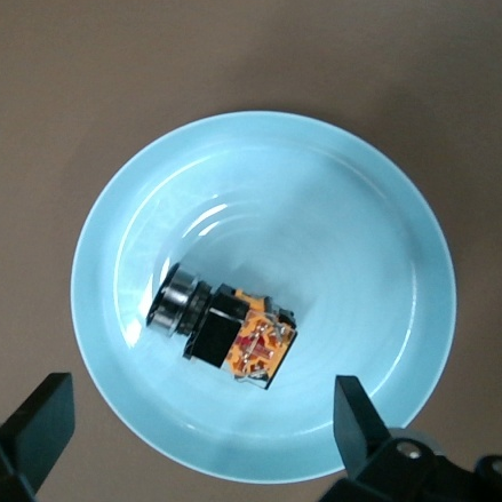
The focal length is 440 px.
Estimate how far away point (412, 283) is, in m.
0.215
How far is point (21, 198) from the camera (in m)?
0.240
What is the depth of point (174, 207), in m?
0.225
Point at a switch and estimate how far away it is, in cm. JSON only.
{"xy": [222, 331], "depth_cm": 20.4}
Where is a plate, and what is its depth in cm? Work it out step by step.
Pixel: (377, 215)
Opposite edges: (105, 401), (417, 191)
Size in pixels = √((417 - 105)² + (401 - 191)²) = 376 px
Actual size ≈ 18.5 cm
Distance from the camera = focal length × actual size / size in pixels = 440 × 18.5 / 376 = 21.6 cm
